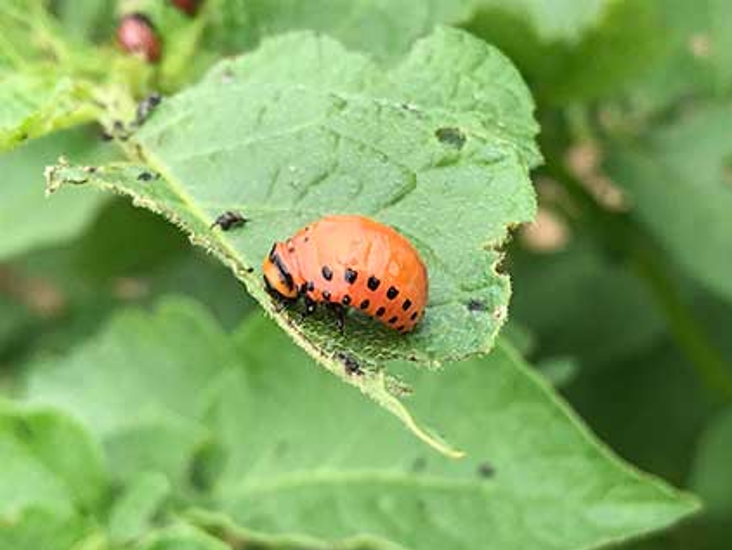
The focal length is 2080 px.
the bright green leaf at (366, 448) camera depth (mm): 155
